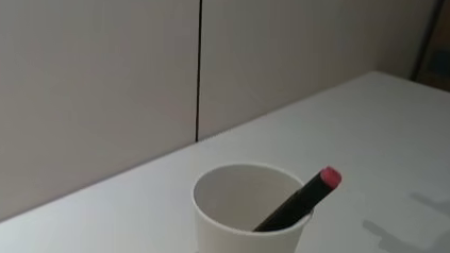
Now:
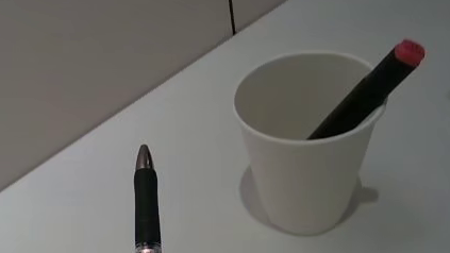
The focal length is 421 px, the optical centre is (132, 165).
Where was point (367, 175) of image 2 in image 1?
out of view
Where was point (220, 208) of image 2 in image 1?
out of view
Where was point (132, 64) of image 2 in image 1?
[106, 149]
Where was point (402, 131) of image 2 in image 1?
[325, 245]
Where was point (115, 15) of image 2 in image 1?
[100, 105]
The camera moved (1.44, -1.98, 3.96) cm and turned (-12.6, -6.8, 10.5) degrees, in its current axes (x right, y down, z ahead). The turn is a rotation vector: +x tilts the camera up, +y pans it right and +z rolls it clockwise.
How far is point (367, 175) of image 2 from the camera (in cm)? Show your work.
Match in image 1: out of view, so can't triangulate
Estimated depth ≈ 31.6 cm
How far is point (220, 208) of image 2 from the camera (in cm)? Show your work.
Match in image 1: out of view, so can't triangulate
Estimated depth ≈ 32.9 cm
